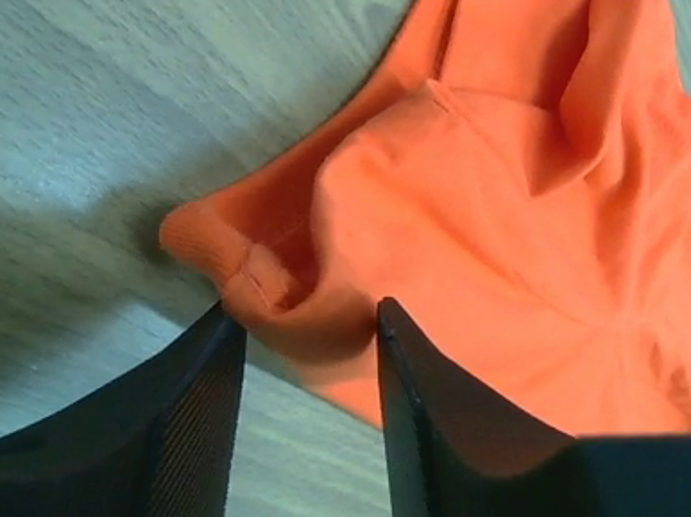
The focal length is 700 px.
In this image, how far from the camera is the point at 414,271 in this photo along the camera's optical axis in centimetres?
18.7

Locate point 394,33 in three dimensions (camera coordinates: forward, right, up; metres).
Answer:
(0.197, 0.014, 0.064)

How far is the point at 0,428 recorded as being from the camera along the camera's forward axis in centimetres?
14.1

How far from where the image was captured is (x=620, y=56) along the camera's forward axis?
8.38 inches

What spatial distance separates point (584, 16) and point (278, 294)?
0.152 meters

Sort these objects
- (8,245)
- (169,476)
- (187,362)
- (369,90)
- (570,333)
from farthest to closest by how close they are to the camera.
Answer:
(570,333), (369,90), (8,245), (187,362), (169,476)

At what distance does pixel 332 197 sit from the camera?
0.535ft

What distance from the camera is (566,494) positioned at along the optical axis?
35mm

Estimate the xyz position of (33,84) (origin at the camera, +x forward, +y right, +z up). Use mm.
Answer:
(131, -60, 33)

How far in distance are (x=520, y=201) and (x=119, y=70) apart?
12.3cm

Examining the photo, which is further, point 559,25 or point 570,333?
point 570,333

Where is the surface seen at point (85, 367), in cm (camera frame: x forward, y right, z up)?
(15.1, -5.6, -2.3)

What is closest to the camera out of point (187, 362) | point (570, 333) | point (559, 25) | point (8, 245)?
point (187, 362)

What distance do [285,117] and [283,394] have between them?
0.247 ft

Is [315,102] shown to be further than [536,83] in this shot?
No

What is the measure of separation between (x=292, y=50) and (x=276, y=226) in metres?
0.045

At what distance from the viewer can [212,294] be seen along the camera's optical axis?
6.70 inches

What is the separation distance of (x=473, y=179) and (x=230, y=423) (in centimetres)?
9.9

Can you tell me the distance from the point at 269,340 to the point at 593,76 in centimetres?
13.6

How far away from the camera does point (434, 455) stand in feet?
0.231

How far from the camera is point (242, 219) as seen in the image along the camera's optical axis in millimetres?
164

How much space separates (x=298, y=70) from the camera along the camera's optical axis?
17.5 centimetres

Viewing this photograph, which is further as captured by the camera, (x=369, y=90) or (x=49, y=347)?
(x=369, y=90)
